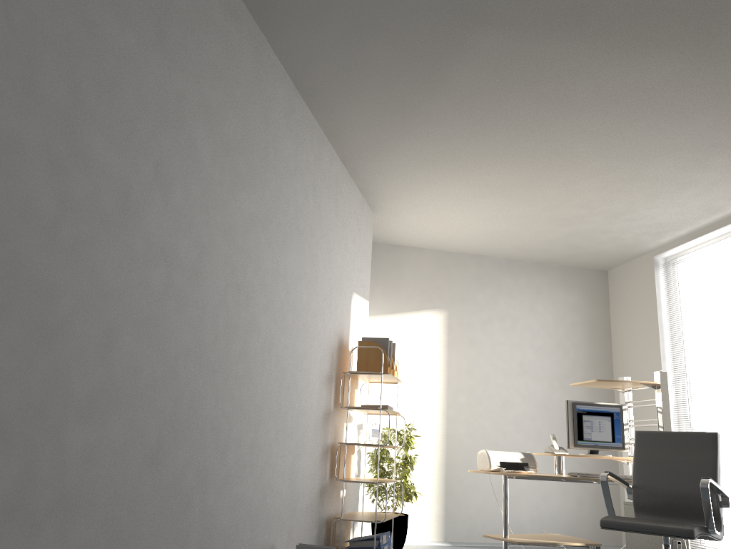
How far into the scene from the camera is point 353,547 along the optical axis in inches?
172

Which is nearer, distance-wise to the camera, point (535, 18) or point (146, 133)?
point (146, 133)

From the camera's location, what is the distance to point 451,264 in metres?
6.91

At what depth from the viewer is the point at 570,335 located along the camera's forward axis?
702 centimetres

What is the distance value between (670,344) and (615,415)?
1.69m

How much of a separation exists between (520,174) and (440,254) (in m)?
2.05

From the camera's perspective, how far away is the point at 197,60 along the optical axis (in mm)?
2753

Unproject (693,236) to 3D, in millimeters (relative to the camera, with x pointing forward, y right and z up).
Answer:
(6033, 3126, 364)

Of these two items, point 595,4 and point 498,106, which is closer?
point 595,4

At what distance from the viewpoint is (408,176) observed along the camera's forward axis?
513 centimetres

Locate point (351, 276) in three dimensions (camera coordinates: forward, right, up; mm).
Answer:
(5171, -114, -15)

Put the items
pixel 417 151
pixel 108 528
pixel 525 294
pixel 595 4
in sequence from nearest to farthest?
pixel 108 528 → pixel 595 4 → pixel 417 151 → pixel 525 294

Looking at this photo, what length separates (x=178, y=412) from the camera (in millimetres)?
2558

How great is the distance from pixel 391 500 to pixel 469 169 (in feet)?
9.53

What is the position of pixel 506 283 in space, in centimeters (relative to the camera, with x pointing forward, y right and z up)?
(700, 156, -10)

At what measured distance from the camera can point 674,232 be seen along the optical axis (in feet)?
19.8

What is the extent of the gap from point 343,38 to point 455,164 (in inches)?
66.5

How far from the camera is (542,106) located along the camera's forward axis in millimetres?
4027

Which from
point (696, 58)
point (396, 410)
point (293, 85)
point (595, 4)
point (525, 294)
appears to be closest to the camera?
point (595, 4)

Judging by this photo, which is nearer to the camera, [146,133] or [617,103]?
[146,133]

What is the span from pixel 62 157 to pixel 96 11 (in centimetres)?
54

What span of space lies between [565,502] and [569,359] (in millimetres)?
1486

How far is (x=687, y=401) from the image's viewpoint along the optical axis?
600 cm
